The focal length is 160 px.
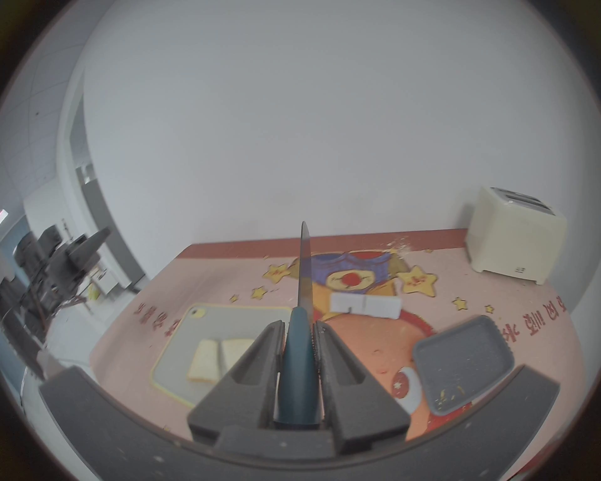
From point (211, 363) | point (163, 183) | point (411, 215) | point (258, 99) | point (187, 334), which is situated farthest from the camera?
point (163, 183)

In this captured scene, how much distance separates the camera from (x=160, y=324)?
286 millimetres

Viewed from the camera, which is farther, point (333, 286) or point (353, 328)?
point (333, 286)

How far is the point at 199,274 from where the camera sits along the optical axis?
439 mm

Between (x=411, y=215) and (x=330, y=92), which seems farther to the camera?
(x=411, y=215)

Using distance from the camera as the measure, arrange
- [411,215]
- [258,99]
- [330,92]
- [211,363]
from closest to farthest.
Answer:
[211,363] → [330,92] → [258,99] → [411,215]

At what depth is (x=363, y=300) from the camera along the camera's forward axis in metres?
0.242

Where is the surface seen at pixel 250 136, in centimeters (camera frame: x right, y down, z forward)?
(-13.0, -27.4, 37.3)

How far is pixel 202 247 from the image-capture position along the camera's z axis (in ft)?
1.955

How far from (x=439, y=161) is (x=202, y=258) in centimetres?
75.7

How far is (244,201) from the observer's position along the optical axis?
0.482m

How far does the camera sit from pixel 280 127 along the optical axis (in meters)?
0.349

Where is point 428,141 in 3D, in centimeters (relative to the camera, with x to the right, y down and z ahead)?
(30.3, -23.4, 28.2)

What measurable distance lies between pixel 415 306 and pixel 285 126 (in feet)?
1.537

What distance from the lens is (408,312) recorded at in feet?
0.745

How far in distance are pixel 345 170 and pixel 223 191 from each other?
37.0 cm

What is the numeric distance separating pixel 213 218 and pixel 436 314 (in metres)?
0.669

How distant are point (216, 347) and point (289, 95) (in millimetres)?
537

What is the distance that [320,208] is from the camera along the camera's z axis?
444 mm

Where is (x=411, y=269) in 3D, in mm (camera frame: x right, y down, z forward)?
(238, 63, 302)

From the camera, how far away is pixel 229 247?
53.9 centimetres

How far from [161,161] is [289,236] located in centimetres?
56.7
